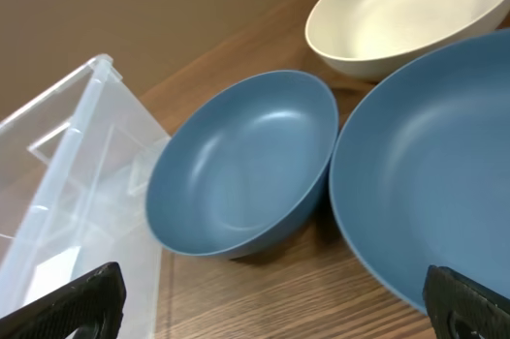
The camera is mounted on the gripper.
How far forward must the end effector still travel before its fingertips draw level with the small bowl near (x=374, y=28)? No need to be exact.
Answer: About 0.33 m.
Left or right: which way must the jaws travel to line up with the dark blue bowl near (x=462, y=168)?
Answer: For the dark blue bowl near (x=462, y=168), it's right.
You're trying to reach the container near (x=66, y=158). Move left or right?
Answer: Hmm, left.
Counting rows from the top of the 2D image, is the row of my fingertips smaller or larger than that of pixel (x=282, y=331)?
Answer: The row number is smaller for the fingertips.
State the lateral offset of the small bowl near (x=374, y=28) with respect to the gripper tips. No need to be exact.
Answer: 0.11 m to the right to line up with the small bowl near (x=374, y=28).
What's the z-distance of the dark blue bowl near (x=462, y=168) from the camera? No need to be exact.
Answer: Looks like 0.22 m.
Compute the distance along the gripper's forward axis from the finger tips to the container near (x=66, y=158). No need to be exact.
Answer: It's 0.14 m.
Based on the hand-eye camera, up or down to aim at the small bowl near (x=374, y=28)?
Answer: That's a move up.
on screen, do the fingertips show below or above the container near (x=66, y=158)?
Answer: In the image, the fingertips are below the container near (x=66, y=158).
